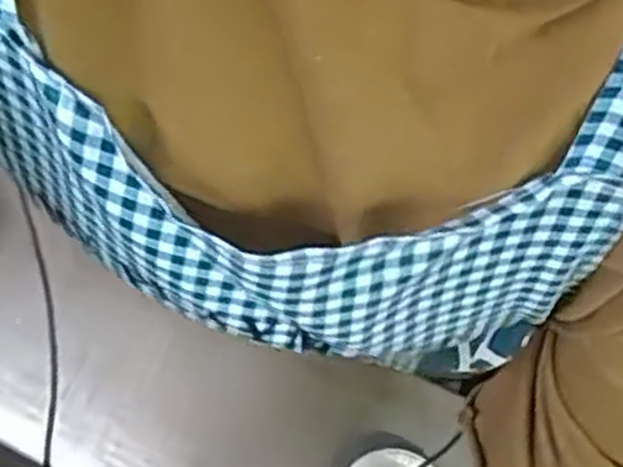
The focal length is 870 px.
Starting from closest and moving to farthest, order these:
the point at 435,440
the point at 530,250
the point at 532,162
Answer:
1. the point at 532,162
2. the point at 530,250
3. the point at 435,440

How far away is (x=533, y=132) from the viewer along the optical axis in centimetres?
25.6

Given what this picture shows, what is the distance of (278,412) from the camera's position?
78.7cm

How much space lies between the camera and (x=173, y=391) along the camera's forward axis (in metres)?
0.781

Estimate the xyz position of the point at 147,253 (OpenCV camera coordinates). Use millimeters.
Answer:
(-56, 7, 301)

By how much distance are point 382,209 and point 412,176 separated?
0.016 metres

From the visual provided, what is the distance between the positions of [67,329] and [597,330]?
569mm

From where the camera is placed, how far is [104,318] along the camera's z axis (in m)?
0.785

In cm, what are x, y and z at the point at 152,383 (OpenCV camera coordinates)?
(-14.2, 13.5, 78.0)

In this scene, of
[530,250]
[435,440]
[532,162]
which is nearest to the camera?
[532,162]

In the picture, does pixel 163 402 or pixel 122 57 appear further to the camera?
pixel 163 402

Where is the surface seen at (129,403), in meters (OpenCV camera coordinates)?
(-0.163, 0.152, 0.779)

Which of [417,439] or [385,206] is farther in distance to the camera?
[417,439]

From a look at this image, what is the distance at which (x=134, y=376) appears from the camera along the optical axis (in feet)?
2.569

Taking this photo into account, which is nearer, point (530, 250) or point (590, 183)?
point (590, 183)

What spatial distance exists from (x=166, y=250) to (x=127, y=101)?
2.31 inches

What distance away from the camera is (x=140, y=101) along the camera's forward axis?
257 millimetres

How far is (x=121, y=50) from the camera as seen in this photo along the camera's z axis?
0.247 metres

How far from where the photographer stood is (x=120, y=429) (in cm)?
77.7

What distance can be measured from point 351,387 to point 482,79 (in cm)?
57.3

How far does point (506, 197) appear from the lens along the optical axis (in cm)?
26.6

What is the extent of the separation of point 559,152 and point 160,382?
0.584m

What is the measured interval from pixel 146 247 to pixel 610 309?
0.168m
